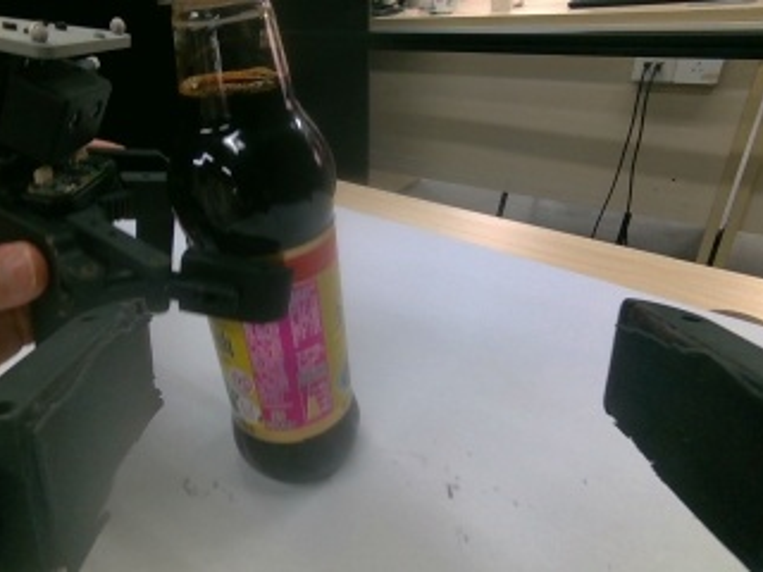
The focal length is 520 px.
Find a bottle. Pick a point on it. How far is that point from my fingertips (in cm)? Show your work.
Where the fingertips would meet: at (371, 315), depth ≈ 11.2 cm
Bottle: at (251, 189), depth ≈ 17.5 cm
Ahead = object depth − fingertip depth = 17.5 − 11.2 = 6.3 cm
Right of the fingertips ≈ -3.5 cm
Down from the fingertips ≈ -3.9 cm
Straight-line distance = √(ahead² + right² + down²) = √(6.3² + (-3.5)² + (-3.9)²) = 8.2 cm
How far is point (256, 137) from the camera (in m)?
0.174
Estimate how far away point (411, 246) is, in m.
0.461
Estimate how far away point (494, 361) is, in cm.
32.4
